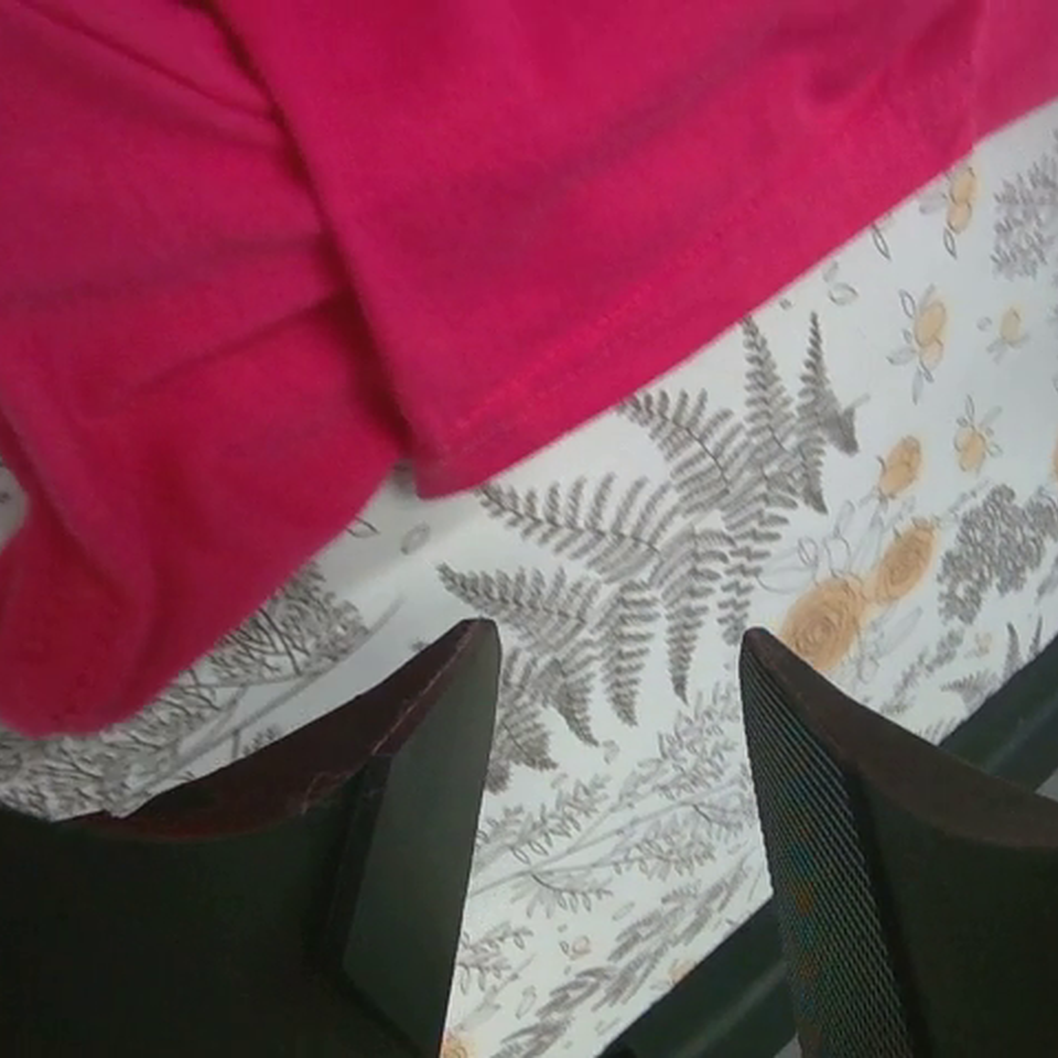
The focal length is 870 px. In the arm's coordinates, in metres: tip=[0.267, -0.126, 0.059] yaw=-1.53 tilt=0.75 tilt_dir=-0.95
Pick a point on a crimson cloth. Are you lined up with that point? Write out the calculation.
Crimson cloth: pixel (267, 252)
Going straight down, the gripper lands at: (483, 542)
Error right in the image ≈ -0.038 m
Error up in the image ≈ 0.066 m
Image right, in the arm's axes = (cos(yaw), sin(yaw)) = (cos(-1.53), sin(-1.53)) = (0.041, -0.999)
Image up, in the arm's axes = (-sin(yaw), cos(yaw)) = (0.999, 0.041)
Move = error right × image right + error up × image up = -0.038 × (0.041, -0.999) + 0.066 × (0.999, 0.041) = (0.064, 0.041) m
Target = tip + move = (0.267, -0.126) + (0.064, 0.041) = (0.331, -0.085) m
Distance to move = √(0.064² + 0.041²) = 0.076 m
Lined up (within 0.02 m)? 0.076 ≥ 0.02, so no
